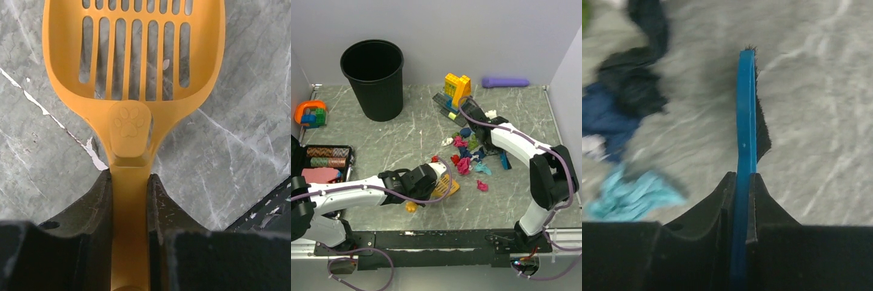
the surface at (808, 222) depth value: 12.1 inches
the surface at (606, 95) camera depth: 6.4 inches
the surface at (637, 39) distance from lens: 6.8 inches
the surface at (761, 190) distance from lens: 4.3 inches
the surface at (643, 123)-the surface at (847, 91) closer to camera: the surface at (643, 123)
viewer distance to the surface at (770, 149): 9.6 inches
